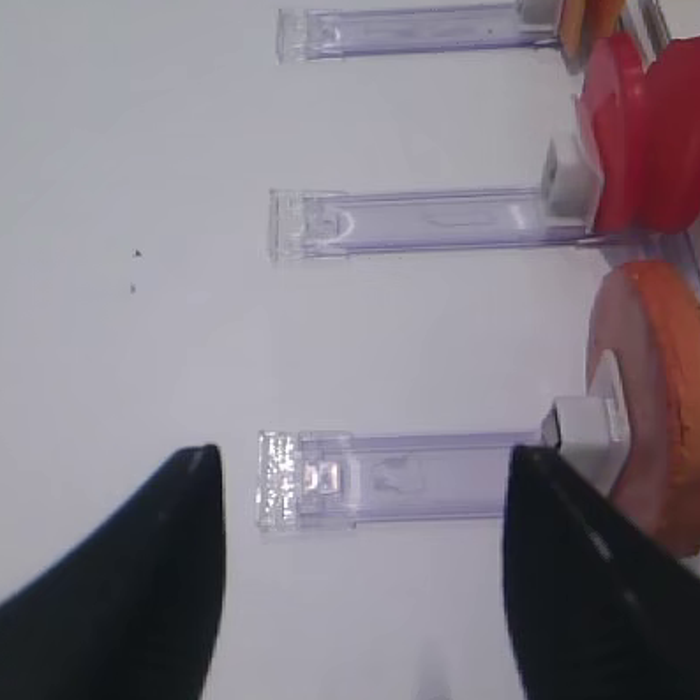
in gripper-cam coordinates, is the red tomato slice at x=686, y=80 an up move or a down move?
up
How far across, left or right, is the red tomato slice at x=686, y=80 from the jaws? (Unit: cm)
12.7cm to the right
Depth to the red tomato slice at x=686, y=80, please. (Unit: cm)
33.2cm
